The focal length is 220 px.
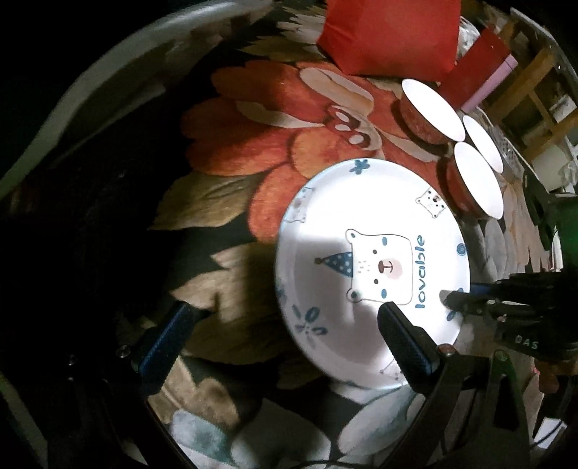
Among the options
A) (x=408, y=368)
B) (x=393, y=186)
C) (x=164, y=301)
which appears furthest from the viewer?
(x=393, y=186)

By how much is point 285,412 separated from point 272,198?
0.601ft

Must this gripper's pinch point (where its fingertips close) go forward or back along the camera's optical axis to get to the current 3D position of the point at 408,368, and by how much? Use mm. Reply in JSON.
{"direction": "back", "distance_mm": 59}

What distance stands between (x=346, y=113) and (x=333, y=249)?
0.181 metres

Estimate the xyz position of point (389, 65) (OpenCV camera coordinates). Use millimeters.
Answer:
(162, -280, 243)

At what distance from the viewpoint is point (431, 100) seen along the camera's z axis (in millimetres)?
232

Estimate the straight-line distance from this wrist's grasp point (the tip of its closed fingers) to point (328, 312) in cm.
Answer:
4.7

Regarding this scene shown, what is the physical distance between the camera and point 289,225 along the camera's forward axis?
0.504 feet

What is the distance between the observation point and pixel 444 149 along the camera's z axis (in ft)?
0.851

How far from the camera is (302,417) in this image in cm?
14.2

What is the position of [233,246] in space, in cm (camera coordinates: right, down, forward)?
(-4.2, 0.4, 17.1)

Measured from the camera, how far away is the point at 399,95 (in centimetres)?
27.7

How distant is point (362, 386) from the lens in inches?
4.75

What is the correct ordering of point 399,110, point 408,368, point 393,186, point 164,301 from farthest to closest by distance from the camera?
point 399,110, point 393,186, point 164,301, point 408,368

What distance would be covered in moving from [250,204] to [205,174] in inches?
2.06

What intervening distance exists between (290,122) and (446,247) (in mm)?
208

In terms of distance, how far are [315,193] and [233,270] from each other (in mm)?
85

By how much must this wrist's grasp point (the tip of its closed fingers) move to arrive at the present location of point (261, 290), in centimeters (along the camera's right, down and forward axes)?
(-2.0, 0.4, 3.5)

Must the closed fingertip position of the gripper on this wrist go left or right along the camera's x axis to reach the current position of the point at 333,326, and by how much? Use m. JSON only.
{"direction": "right", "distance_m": 0.035}

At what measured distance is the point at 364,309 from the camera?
0.167m

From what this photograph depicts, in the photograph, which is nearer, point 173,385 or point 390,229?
point 173,385

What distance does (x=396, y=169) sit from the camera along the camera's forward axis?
0.571 feet

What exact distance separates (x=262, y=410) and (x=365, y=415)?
96mm

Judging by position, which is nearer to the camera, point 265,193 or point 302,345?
point 302,345

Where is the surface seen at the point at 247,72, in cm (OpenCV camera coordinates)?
(-5.4, -22.5, 23.1)

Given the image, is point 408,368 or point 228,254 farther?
point 228,254

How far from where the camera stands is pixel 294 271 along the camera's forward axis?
158mm
